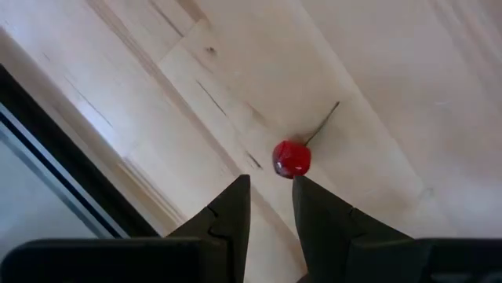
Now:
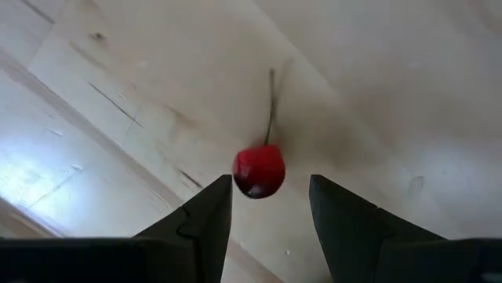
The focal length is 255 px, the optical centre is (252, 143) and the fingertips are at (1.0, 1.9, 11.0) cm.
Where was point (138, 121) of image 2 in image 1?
[225, 112]
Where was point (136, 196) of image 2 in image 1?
[211, 167]
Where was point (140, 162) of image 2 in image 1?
[220, 143]
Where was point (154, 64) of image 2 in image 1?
[245, 73]
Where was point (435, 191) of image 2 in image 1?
[442, 201]
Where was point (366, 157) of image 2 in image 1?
[388, 166]
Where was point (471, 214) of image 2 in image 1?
[470, 223]
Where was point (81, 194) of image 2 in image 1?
[173, 161]
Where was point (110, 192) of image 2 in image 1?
[193, 163]
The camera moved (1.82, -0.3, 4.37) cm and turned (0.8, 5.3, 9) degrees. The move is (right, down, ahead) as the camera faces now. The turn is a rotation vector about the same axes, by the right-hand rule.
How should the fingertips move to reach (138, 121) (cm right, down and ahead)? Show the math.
Match in image 1: (225, 112)
Lens distortion: small
Corrected for the turn = (225, 112) rotated by (-0.8, -5.3, -9) degrees = (197, 122)
Shift in x = 197 - 138 = 59 px
Pixels from centre = 197 - 252 = -55 px
Depth = (focal length × move right - pixels from centre × move ahead) / shift = (255 × 1.82 - (-55) × 4.37) / 59 = (464.1 - (-240.35)) / 59 = 704.45 / 59 = 11.9 cm
Right of the camera = (x - centre x) × depth / focal length = (138 - 252) × 11.9 / 255 = -5.3 cm
Down from the camera = (y - centre y) × depth / focal length = (121 - 143) × 11.9 / 255 = -1.0 cm
Offset = (right, down, depth) - fingertips = (-5.3, -1.0, 11.9) - (1.0, 1.9, 11.0) = (-6.3, -2.9, 0.9) cm
Between the fingers? no
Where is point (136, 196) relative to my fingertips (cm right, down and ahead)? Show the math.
Match in image 1: (211, 167)
Lens distortion: small
Corrected for the turn = (211, 167) rotated by (-0.8, -5.3, -9) degrees = (191, 179)
Shift in x = 191 - 136 = 55 px
Pixels from centre = 191 - 252 = -61 px
Depth = (focal length × move right - pixels from centre × move ahead) / shift = (255 × 1.82 - (-61) × 4.37) / 55 = (464.1 - (-266.57)) / 55 = 730.67 / 55 = 13.3 cm
Right of the camera = (x - centre x) × depth / focal length = (136 - 252) × 13.3 / 255 = -6.1 cm
Down from the camera = (y - centre y) × depth / focal length = (196 - 143) × 13.3 / 255 = 2.8 cm
Offset = (right, down, depth) - fingertips = (-6.1, 2.8, 13.3) - (1.0, 1.9, 11.0) = (-7.1, 0.9, 2.3) cm
Between the fingers? no
